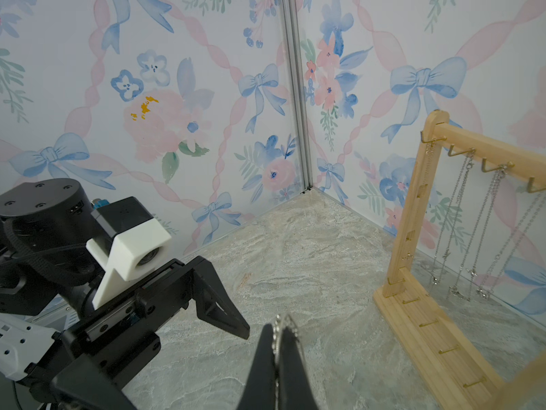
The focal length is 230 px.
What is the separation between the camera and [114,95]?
1.817ft

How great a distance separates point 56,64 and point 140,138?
0.195 m

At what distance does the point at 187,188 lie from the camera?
73.1 cm

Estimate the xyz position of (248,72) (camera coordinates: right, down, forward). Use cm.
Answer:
(-7.1, -37.0, 69.0)

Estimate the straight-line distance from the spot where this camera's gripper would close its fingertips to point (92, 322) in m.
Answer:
0.167

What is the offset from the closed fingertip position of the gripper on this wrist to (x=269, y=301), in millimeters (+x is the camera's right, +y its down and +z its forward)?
(-13, 166, 456)

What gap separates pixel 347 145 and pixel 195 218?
21.31 inches

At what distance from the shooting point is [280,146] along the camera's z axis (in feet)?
2.769

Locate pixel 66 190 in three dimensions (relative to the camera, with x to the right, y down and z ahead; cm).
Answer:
(-17.8, -1.2, 20.5)

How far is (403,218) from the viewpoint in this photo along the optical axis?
386 mm

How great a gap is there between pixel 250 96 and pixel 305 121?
0.704ft

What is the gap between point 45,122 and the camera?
1.686ft

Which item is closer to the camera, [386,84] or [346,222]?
[386,84]

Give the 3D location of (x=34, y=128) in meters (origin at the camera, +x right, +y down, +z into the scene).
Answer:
(-0.512, -0.154, 0.510)

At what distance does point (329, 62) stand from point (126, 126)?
55.8 centimetres

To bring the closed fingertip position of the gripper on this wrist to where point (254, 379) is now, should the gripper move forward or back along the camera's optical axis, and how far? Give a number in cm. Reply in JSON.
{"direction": "back", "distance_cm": 2.9}

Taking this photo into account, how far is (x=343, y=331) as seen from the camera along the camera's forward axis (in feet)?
1.527

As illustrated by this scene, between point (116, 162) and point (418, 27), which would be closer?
point (418, 27)

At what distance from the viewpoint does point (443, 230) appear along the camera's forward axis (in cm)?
52.1

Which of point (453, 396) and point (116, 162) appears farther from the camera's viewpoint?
point (116, 162)

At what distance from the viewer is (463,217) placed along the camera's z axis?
471 mm

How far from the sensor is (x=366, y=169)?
660mm

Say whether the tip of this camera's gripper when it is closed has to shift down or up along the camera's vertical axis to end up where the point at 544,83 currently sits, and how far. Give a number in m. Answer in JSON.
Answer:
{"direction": "up", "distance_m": 0.209}

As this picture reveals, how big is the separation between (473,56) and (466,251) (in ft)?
1.188

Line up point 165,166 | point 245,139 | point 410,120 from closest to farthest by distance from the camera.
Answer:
point 410,120
point 165,166
point 245,139

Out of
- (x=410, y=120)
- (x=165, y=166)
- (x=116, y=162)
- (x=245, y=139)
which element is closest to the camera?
(x=410, y=120)

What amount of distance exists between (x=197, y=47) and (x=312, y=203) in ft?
1.818
